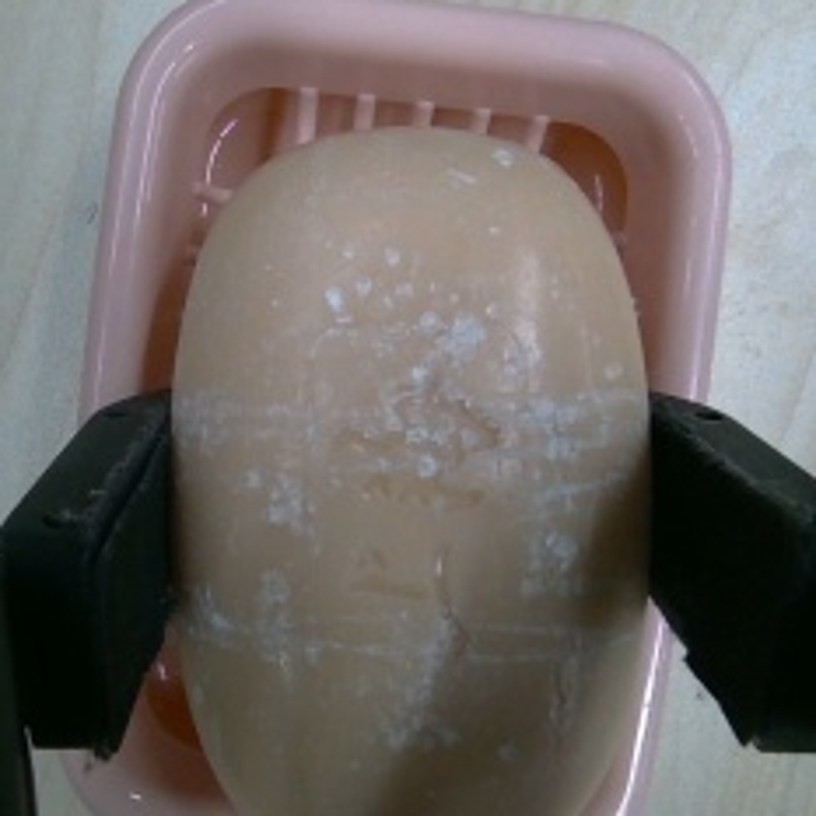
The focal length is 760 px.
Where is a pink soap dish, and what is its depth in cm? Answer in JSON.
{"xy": [281, 64], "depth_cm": 11.0}
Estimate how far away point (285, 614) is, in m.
0.077
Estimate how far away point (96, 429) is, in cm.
8.5
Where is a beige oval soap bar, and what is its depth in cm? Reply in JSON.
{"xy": [411, 404], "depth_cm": 7.5}
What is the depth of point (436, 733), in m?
0.075
